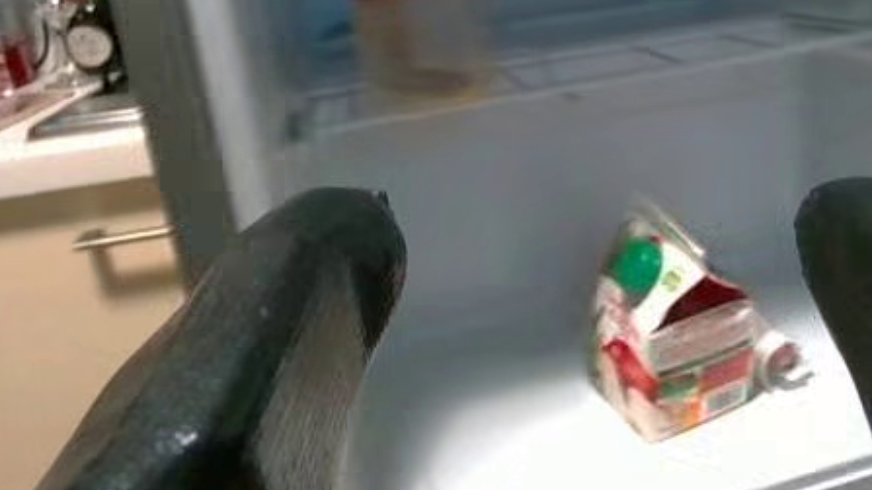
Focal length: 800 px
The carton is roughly 110 millimetres across.
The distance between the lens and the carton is 414 millimetres.
